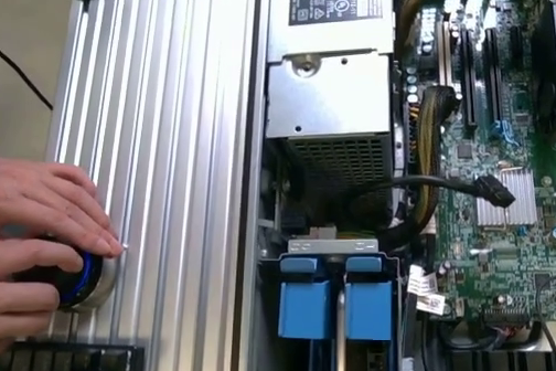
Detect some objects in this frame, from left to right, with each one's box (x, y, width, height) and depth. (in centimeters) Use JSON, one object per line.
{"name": "black round object", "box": [13, 248, 91, 61], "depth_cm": 37.0}
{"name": "black power connector cable", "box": [340, 174, 175, 76], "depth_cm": 27.4}
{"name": "silver heatsink", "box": [477, 169, 60, 58], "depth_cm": 33.6}

